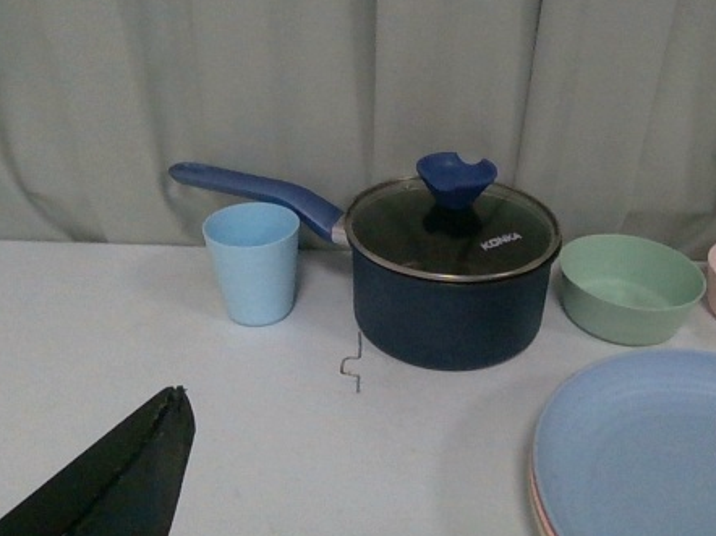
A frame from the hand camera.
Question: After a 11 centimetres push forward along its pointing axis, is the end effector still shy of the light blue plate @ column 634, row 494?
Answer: Yes

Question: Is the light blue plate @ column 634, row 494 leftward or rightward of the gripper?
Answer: Right

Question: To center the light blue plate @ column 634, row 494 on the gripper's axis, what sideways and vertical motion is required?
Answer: Right by 14.3 centimetres and down by 25.0 centimetres

